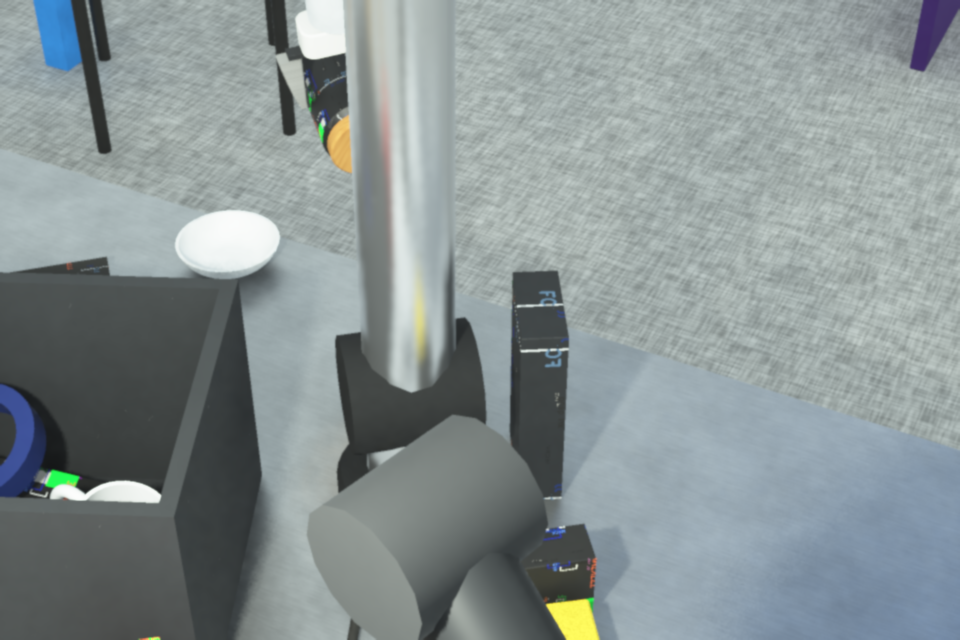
depth of the bowl located at (227, 244)
Answer in feet. Just the number. 5.4
Which is nearer to us in this shot, the box located at (539, 376) or point (37, 236)? box located at (539, 376)
I'm trying to figure out if point (242, 539) or point (698, 350) is closer to the camera. Which? point (242, 539)
How distant is the box located at (539, 376) from the bowl located at (227, 244) in feet? Just the number. 1.7
Less than 5 feet from the camera: is that where point (100, 493) is? Return a boolean. true
